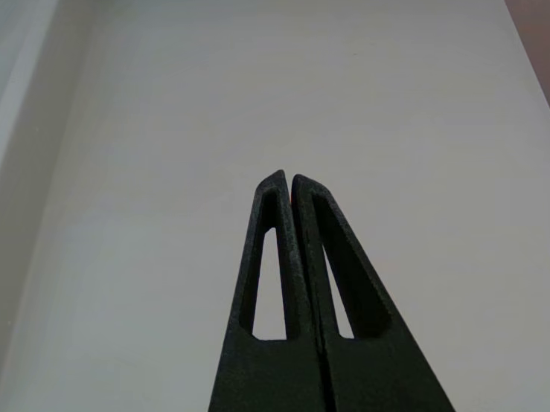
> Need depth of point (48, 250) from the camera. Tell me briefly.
About 0.31 meters.
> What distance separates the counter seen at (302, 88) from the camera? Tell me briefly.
Approximately 0.40 meters.
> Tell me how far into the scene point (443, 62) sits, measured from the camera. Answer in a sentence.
It's 0.42 meters away.
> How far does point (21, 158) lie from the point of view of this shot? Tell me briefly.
Looks like 0.28 meters.
